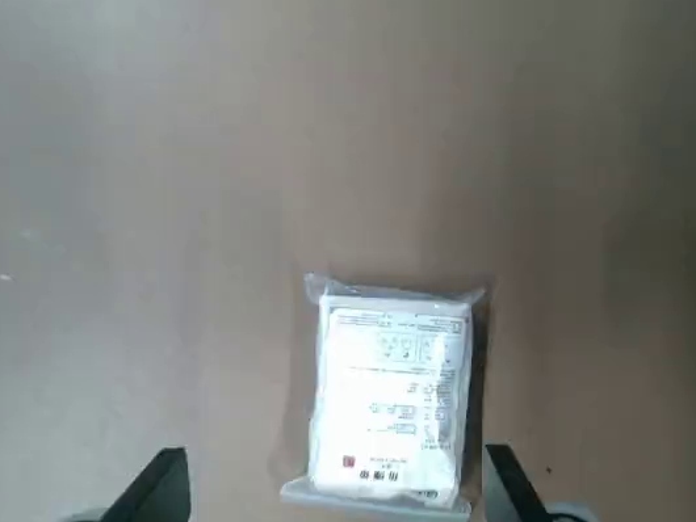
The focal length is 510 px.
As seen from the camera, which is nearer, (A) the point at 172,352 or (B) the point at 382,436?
(B) the point at 382,436

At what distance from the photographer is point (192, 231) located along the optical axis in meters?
0.278

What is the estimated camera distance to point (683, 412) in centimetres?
25.4

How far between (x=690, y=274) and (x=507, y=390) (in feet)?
0.370

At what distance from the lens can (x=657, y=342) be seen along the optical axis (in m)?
0.256

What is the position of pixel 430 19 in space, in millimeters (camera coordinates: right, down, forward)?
(44, -129, 272)

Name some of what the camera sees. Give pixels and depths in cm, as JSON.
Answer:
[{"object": "gauze", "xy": [391, 396], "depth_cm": 25.4}]

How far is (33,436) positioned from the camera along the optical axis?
0.280 metres

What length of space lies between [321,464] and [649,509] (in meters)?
0.173

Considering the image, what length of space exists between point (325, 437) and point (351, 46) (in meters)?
0.207

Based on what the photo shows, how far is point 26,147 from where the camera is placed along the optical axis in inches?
11.29

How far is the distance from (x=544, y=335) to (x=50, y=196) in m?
0.277

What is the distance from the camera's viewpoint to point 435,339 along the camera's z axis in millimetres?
252

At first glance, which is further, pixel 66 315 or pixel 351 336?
pixel 66 315

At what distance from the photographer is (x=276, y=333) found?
0.894 feet

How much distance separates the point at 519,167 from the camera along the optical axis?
265mm

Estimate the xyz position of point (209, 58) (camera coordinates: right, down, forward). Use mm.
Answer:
(-75, -110, 281)
